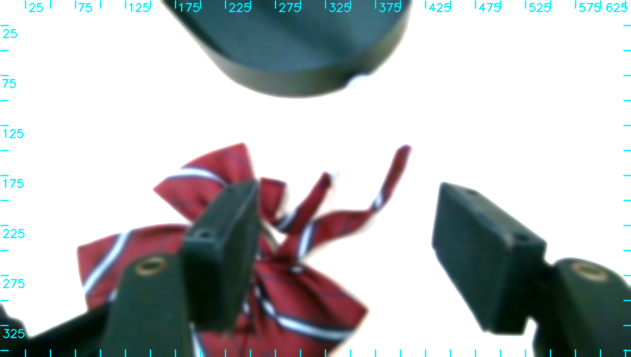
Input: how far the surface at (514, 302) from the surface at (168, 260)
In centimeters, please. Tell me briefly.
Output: I'd say 8 cm.
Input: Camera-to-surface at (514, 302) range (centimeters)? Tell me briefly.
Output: Estimated at 7 cm.
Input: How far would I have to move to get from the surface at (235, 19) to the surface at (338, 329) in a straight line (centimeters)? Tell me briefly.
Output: 21 cm
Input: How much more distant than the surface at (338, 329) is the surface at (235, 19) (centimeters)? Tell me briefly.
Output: Just about 7 cm.
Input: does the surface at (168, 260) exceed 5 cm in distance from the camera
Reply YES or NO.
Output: YES.
